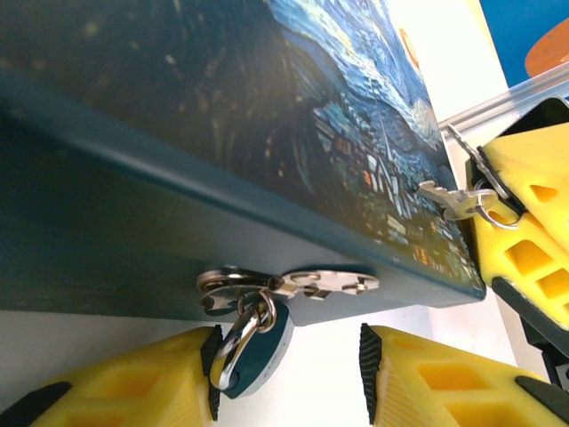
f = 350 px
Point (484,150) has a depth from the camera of 10.3 centimeters.
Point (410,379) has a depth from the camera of 6.3 centimeters.
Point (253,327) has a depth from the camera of 7.0 centimeters.
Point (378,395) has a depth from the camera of 7.8 centimeters.
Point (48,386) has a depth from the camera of 6.2 centimeters.
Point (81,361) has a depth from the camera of 8.3 centimeters.
